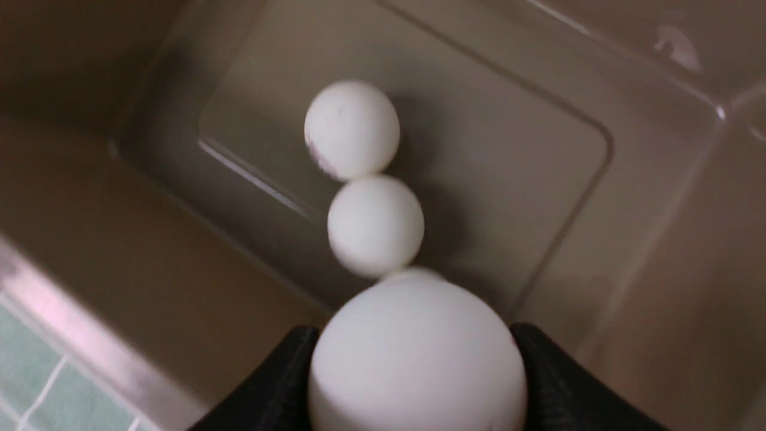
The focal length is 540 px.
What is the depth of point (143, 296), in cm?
18.5
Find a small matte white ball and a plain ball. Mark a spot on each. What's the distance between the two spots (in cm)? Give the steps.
Small matte white ball: at (352, 120), depth ≈ 21.3 cm
Plain ball: at (376, 225), depth ≈ 20.5 cm
Difference in the image plane ≈ 4.2 cm
Depth difference = 21.3 − 20.5 = 0.8 cm
Straight-line distance = √(difference in the image plane² + depth difference²) = √(4.2² + 0.8²) = 4.3 cm
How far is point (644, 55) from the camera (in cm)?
23.9
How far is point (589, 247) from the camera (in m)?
0.236
